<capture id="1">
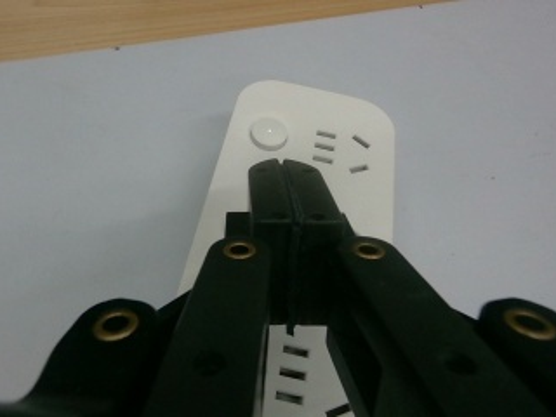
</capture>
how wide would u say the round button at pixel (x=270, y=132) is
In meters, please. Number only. 0.014
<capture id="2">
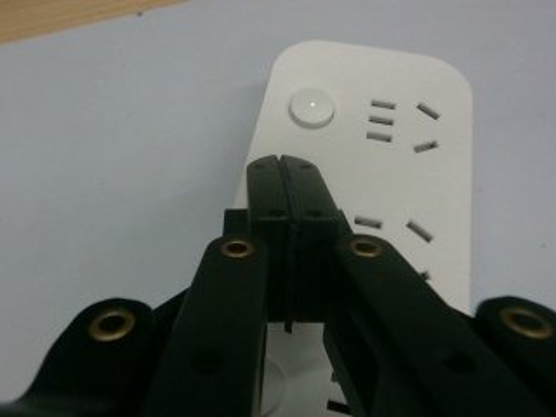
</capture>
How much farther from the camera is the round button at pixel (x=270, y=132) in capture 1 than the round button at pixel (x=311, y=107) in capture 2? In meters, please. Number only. 0.026
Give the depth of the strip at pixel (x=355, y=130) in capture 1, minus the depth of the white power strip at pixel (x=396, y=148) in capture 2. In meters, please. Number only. 0.038
